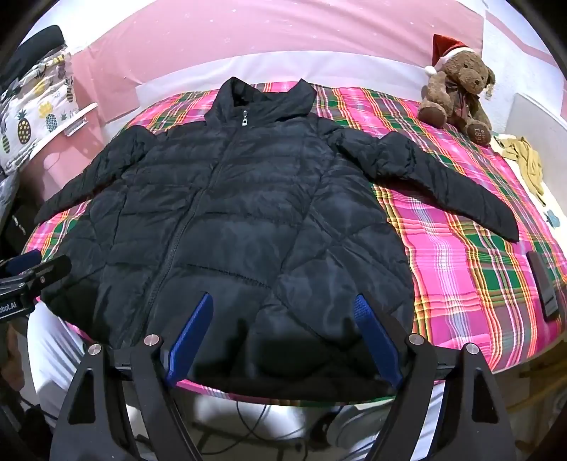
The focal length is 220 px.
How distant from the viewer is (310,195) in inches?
10.87

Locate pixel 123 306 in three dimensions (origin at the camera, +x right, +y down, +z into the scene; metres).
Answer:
(-0.164, 0.071, 0.177)

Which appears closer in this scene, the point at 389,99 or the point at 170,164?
the point at 170,164

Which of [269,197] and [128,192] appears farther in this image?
[128,192]

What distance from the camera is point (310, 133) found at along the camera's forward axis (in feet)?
1.311

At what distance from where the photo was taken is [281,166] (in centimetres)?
32.3

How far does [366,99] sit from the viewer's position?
0.661 m

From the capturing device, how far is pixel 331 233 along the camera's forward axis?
233 mm

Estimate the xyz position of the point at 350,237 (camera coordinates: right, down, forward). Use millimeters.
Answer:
(74, -1, 223)

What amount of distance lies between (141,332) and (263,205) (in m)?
0.196

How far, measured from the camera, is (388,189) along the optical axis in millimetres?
334

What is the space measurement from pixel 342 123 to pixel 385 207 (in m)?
0.327

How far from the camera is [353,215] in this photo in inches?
9.65

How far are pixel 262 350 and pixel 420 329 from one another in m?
0.164

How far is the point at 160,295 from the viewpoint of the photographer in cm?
18.0

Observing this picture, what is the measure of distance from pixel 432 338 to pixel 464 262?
13.0 cm

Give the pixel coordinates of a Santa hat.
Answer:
(446, 47)

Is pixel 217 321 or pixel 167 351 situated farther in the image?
pixel 217 321
